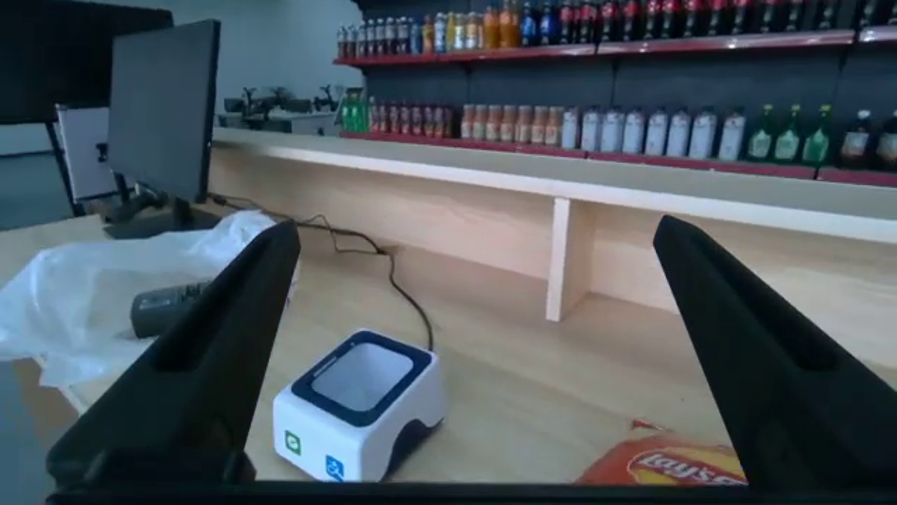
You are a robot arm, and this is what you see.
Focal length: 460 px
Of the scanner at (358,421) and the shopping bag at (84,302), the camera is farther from the shopping bag.
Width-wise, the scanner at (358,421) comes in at 0.139 meters.
